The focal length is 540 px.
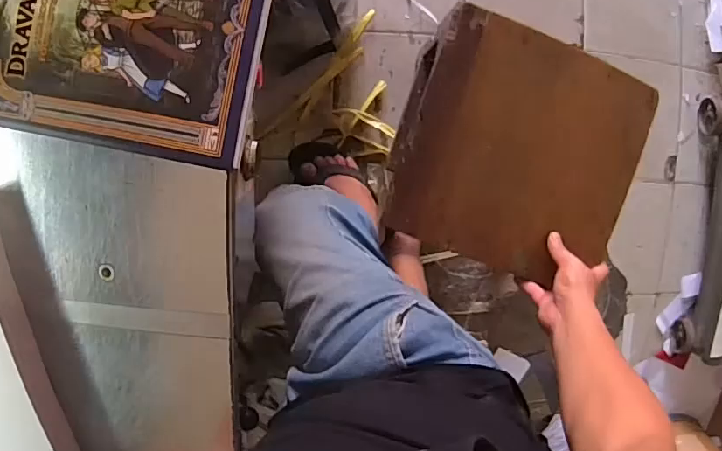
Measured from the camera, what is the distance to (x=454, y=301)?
125.6cm

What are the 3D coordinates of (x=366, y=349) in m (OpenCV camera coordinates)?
(0.007, 0.116, 0.498)

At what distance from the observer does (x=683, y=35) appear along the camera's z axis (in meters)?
1.066

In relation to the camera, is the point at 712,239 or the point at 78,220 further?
the point at 712,239

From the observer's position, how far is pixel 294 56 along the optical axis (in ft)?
3.603

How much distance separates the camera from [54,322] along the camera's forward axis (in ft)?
1.409

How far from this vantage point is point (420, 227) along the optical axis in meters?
0.654

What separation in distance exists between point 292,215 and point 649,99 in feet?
1.578

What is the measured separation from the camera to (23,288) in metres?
0.424

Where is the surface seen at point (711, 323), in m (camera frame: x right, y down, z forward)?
(0.861, 0.235, 1.103)

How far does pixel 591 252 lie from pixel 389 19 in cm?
68.9

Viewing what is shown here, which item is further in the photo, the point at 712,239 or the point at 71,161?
the point at 712,239

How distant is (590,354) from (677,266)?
3.020 ft

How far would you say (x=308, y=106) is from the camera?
1.147m

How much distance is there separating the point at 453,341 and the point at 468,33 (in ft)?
1.158

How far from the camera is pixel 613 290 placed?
4.041 ft

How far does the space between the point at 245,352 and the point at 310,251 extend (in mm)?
385

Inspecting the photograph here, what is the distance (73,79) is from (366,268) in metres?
0.354

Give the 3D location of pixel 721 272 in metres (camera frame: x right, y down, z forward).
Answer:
(0.864, 0.112, 1.074)

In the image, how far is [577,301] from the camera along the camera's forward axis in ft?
1.829
